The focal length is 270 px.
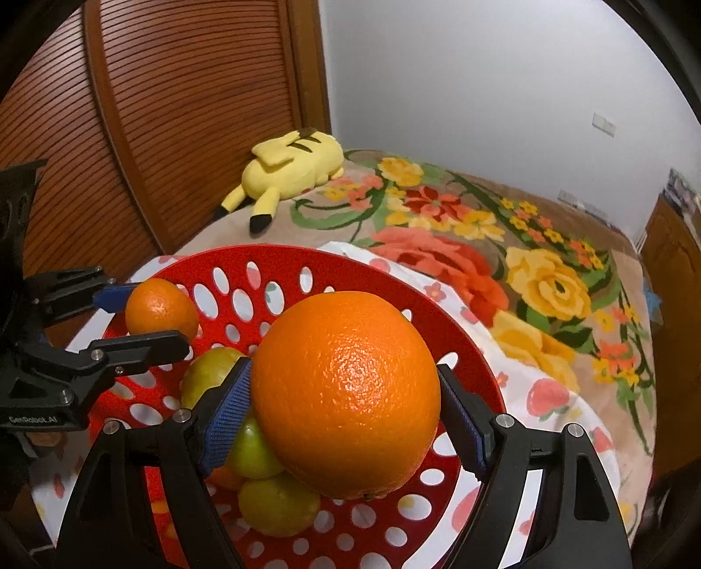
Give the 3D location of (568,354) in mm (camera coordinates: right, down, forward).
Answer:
(509, 145, 439)

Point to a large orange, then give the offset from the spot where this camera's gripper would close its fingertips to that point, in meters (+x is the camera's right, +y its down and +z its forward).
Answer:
(346, 403), offset (0.000, -0.001, -0.050)

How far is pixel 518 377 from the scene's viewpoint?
375 millimetres

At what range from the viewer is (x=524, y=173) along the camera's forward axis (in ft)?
4.445

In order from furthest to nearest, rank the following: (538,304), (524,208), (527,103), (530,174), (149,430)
1. (530,174)
2. (527,103)
3. (524,208)
4. (538,304)
5. (149,430)

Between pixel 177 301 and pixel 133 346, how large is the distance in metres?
0.037

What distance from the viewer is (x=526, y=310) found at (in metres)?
0.545

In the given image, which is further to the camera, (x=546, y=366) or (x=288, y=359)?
(x=546, y=366)

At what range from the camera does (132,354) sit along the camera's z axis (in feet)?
0.310

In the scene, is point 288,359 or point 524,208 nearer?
point 288,359

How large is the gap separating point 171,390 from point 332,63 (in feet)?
7.097

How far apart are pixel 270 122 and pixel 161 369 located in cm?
96.4

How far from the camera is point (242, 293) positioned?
0.675 ft

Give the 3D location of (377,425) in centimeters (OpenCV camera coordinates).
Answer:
(1.1, 4.3, 7.7)

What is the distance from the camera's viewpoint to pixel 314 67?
4.619 feet

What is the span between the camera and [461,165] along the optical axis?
5.245 ft

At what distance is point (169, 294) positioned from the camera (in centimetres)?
12.4

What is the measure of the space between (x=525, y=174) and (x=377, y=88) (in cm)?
116.0
